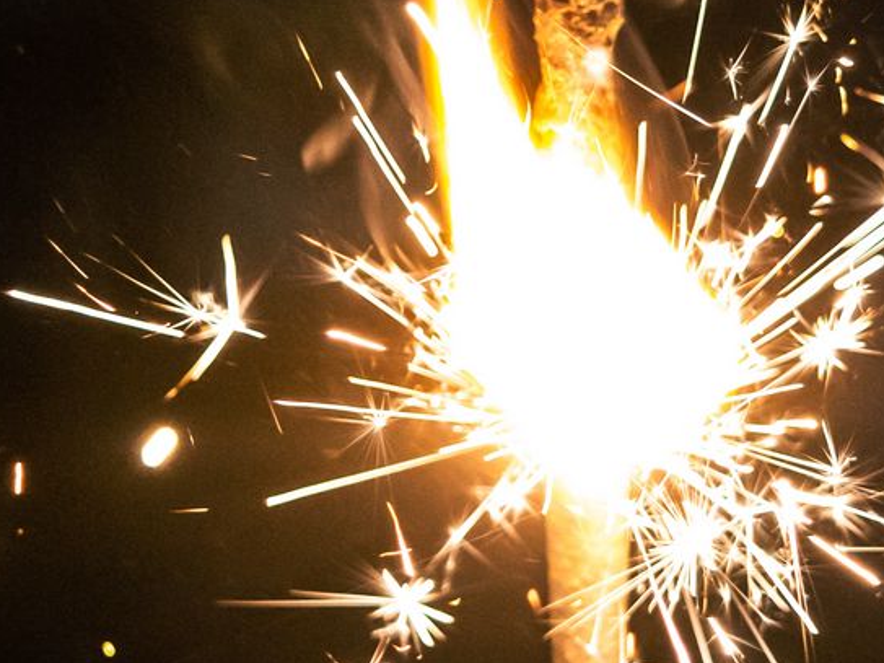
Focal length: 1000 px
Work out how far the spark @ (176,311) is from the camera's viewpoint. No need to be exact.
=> 0.04 metres
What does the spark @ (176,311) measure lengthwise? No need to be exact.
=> 0.01 metres
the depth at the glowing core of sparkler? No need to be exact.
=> 0.04 metres
